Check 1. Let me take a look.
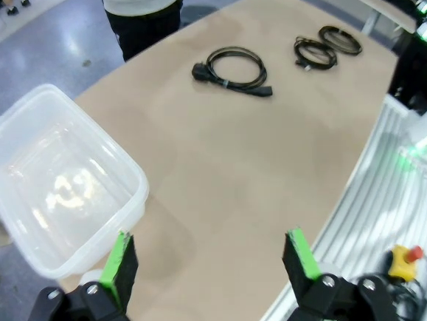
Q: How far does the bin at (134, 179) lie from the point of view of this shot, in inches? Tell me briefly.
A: Depth: 15.0 in.
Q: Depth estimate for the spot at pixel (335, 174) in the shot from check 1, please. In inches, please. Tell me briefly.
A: Estimated at 20.3 in.
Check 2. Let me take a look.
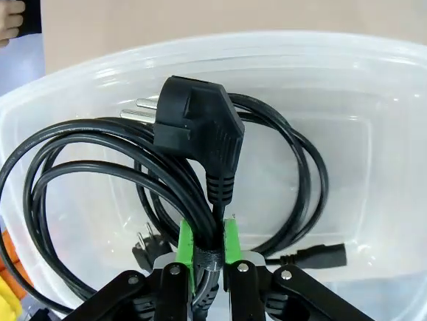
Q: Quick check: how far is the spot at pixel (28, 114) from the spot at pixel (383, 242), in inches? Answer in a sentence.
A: That's roughly 13.3 in.
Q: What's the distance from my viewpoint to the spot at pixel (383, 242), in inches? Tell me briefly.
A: Close to 8.9 in.
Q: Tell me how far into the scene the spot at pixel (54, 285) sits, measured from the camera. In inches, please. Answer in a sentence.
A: The depth is 7.9 in.
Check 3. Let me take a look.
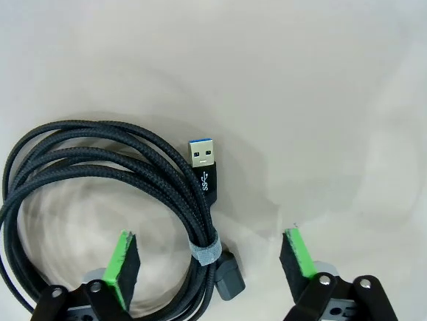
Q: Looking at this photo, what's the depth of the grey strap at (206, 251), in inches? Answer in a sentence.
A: I'd say 5.0 in.
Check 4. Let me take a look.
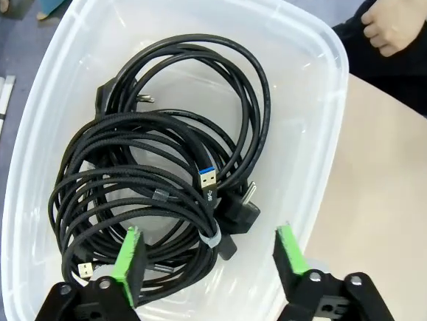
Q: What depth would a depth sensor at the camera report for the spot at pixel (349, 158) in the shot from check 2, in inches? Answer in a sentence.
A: It's roughly 7.9 in from the lens.
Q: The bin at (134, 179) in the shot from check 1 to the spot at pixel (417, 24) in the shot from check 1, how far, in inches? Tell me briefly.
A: ~76.8 in
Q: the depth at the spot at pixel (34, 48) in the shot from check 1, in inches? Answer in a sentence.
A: I'd estimate 78.8 in.
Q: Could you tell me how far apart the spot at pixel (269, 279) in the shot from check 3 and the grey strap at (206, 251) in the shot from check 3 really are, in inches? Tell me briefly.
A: Approximately 2.7 in.
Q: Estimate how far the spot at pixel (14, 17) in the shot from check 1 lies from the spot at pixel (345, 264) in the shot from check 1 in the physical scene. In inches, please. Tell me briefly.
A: Close to 153.9 in.
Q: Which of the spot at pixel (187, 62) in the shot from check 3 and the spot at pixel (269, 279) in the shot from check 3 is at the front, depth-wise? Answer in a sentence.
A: The spot at pixel (187, 62) in the shot from check 3 is the nearer one.
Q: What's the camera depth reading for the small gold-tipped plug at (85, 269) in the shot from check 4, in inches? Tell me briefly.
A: Approximately 7.9 in.
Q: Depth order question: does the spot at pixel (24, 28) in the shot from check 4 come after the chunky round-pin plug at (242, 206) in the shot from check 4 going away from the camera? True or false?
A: true
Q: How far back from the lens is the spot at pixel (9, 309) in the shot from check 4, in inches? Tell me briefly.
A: Estimated at 5.9 in.
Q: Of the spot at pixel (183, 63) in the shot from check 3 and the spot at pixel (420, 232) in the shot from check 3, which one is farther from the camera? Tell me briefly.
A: The spot at pixel (420, 232) in the shot from check 3.
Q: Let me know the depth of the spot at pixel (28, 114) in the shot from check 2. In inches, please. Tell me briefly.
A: 6.4 in, roughly.
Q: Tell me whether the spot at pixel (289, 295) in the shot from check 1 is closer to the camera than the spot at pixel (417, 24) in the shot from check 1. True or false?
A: true
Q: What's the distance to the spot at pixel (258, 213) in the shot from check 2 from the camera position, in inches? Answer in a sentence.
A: The camera is 9.0 in from the spot at pixel (258, 213) in the shot from check 2.
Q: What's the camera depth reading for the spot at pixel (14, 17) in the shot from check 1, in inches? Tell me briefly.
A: Roughly 91.9 in.
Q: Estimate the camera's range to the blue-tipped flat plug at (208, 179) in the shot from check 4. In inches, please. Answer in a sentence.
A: The camera is 7.7 in from the blue-tipped flat plug at (208, 179) in the shot from check 4.
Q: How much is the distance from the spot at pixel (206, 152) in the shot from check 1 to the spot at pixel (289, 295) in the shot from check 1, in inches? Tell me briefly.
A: Somewhere around 14.4 in.
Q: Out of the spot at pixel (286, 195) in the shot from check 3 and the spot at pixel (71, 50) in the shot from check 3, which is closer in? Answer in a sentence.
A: The closer one is the spot at pixel (71, 50) in the shot from check 3.
